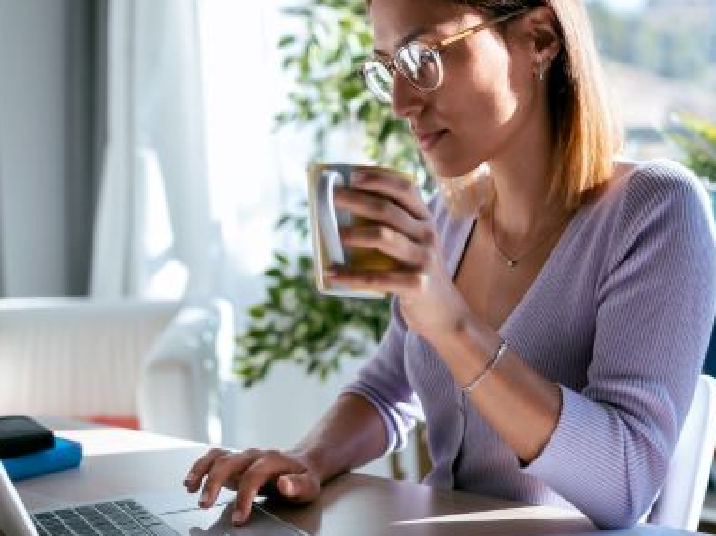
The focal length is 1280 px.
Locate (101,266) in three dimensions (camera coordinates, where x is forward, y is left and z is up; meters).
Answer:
(3.70, 0.73, 0.01)

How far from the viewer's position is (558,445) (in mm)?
1234

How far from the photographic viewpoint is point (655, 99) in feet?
9.84

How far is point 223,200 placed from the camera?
3.40m

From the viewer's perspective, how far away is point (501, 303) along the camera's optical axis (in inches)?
61.4

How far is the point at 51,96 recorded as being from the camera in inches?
150

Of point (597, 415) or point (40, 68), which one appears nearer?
point (597, 415)

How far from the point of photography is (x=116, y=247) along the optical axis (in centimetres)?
366

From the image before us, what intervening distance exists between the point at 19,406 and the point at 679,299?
6.71 feet

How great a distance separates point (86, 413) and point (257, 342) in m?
0.44

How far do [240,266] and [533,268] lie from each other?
6.35 feet

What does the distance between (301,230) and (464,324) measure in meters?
1.86

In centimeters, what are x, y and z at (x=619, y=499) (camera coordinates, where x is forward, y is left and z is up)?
(123, -25, -22)

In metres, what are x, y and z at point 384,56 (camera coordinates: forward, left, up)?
(1.46, -0.03, 0.24)

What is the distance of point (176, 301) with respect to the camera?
10.3 feet

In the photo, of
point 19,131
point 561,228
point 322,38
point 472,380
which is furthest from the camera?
point 19,131

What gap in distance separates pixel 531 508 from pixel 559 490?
0.04 m

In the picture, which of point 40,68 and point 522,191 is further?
point 40,68

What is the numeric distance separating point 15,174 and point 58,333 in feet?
2.93

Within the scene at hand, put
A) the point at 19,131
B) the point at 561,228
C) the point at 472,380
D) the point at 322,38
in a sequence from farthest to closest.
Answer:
the point at 19,131, the point at 322,38, the point at 561,228, the point at 472,380

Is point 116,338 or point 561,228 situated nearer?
point 561,228

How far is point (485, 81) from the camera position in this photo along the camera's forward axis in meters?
1.45

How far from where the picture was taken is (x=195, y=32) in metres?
3.43
